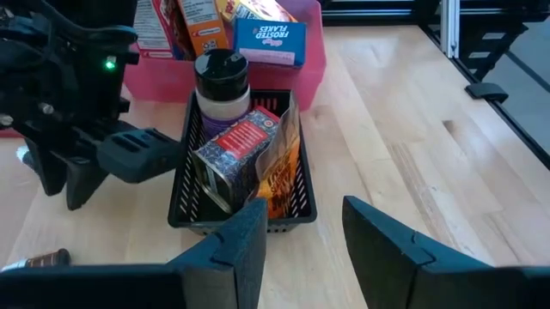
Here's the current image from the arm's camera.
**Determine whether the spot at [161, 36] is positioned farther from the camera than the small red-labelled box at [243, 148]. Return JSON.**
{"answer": true}

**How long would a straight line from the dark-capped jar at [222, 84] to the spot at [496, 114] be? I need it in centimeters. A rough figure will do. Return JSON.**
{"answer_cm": 38}

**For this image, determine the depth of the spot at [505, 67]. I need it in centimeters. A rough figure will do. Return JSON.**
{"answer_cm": 199}

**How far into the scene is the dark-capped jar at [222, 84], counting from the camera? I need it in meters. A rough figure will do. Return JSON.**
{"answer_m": 0.22}

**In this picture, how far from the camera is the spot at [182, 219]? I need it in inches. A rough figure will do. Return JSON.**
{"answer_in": 9}

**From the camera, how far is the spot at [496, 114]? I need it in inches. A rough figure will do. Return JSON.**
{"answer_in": 15}

